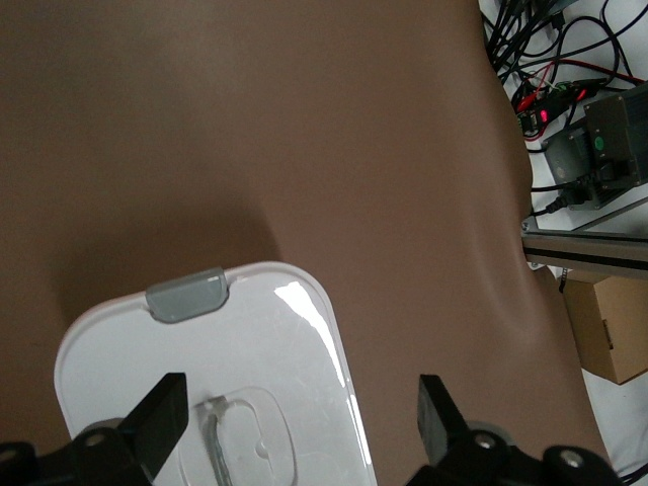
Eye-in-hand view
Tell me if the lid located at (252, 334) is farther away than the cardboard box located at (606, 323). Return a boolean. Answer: False
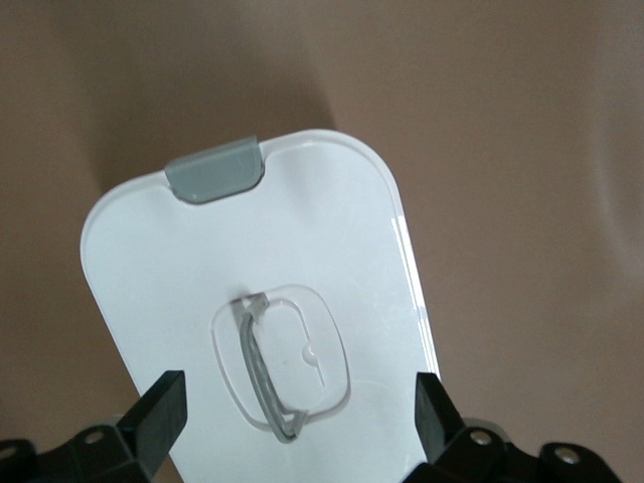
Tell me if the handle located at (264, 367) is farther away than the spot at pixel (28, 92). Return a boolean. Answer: False
